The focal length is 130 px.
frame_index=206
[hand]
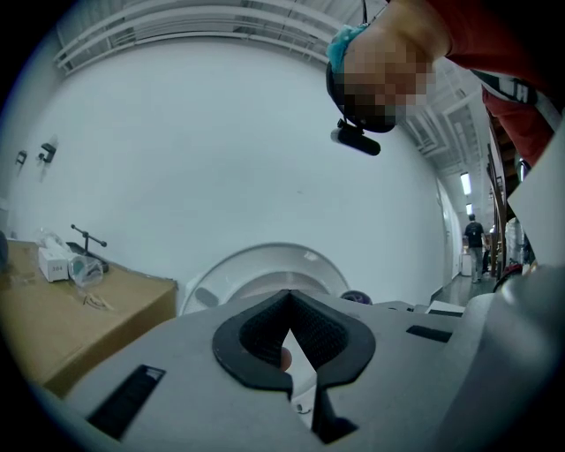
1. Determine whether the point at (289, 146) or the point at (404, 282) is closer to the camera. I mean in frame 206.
the point at (289, 146)
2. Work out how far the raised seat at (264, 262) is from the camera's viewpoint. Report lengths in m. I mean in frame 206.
around 0.226 m
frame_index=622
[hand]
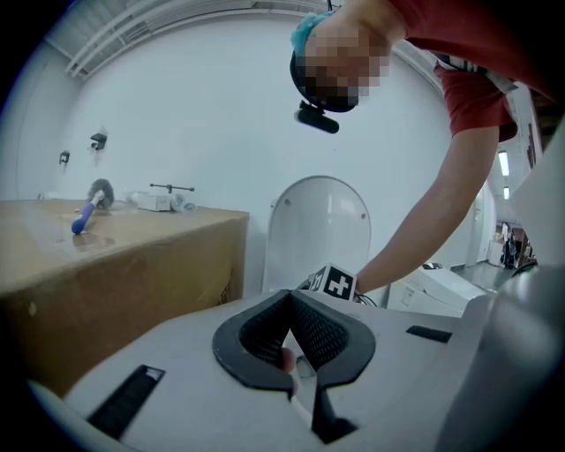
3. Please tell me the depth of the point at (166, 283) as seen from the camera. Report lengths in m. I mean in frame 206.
around 0.298 m
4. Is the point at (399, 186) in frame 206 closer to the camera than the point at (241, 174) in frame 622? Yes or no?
no
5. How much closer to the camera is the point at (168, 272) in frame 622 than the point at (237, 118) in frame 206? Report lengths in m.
0.377 m
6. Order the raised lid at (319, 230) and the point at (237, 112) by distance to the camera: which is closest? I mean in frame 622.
the raised lid at (319, 230)
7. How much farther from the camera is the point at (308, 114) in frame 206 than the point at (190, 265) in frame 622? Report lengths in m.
0.481 m
